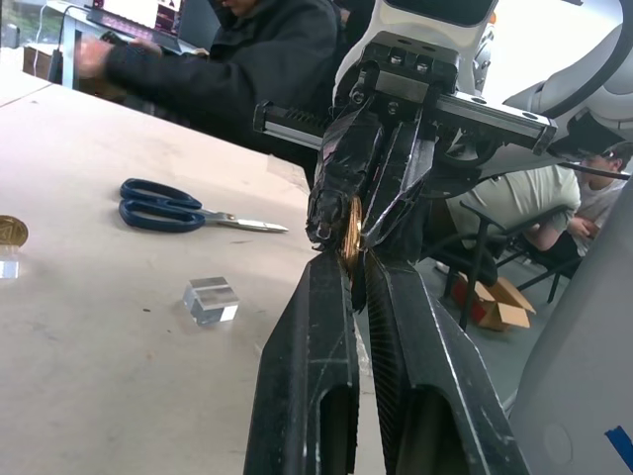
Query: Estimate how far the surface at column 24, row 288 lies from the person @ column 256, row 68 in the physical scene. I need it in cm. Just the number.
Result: 69.4
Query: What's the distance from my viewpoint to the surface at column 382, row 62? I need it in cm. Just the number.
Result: 15.3
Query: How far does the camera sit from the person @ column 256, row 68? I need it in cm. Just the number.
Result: 81.0
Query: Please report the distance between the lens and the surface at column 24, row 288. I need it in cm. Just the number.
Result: 23.4
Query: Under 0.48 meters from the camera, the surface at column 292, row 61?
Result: No.
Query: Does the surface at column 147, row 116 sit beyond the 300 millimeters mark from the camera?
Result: Yes.
